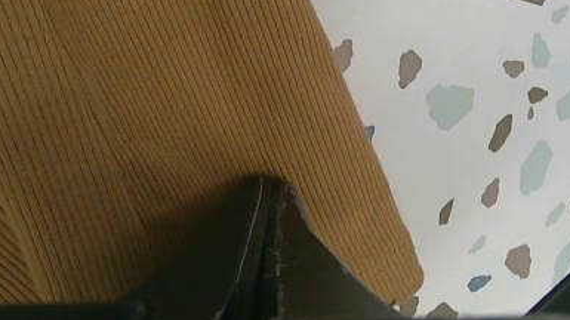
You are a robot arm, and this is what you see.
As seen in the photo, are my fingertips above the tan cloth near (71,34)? no
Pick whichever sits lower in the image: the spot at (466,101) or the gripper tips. the gripper tips
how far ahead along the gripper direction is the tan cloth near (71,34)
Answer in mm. 6 millimetres
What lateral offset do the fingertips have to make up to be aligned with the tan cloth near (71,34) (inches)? 1.5 inches left
